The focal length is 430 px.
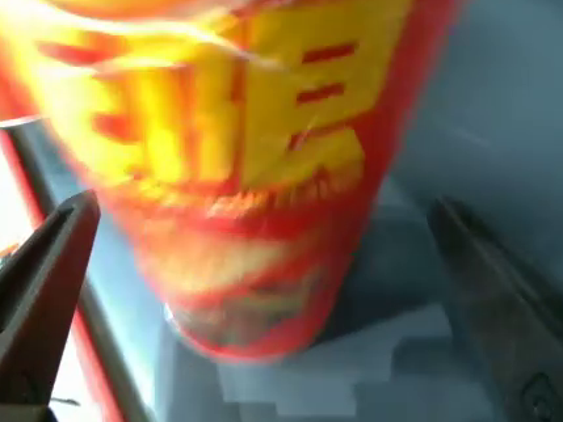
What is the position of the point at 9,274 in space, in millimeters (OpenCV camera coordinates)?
(-56, 13, 82)

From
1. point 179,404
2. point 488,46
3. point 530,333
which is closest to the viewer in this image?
point 530,333

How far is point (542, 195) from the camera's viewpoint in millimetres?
214

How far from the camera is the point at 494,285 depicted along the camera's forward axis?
9.5 cm

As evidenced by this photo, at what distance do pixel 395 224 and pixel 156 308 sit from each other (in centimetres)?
11.6

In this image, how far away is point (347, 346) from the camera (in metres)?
0.178

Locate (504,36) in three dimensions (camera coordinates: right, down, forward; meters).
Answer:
(0.127, -0.101, 0.260)

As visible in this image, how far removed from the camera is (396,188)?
0.726 ft

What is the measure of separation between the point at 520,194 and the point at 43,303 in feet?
0.692

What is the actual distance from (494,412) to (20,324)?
0.163 m

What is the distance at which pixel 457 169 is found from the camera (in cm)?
22.5

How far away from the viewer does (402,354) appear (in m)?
0.176

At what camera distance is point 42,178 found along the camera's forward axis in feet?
0.653

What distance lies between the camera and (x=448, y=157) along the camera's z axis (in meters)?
0.228

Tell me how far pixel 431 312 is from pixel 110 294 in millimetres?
135

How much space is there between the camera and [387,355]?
0.578 ft

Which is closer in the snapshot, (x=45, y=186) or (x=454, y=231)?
(x=454, y=231)

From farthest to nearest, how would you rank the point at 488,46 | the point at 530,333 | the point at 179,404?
the point at 488,46, the point at 179,404, the point at 530,333

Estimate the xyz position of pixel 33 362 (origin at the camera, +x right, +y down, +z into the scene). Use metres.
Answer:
(-0.047, 0.029, 0.076)

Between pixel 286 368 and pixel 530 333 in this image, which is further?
pixel 286 368

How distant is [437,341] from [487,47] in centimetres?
17.5

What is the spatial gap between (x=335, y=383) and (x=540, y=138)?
16.0 centimetres
